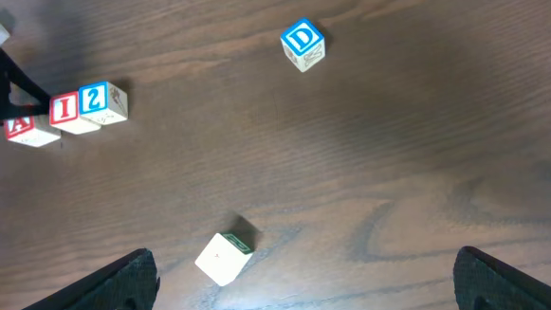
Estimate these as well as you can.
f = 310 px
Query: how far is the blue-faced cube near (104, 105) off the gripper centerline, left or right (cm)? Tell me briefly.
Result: Estimate: 18.4 centimeters to the left.
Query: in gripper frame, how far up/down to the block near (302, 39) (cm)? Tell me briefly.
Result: Go 5.5 centimeters up.
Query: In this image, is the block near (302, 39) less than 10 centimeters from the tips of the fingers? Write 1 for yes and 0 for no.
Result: 0
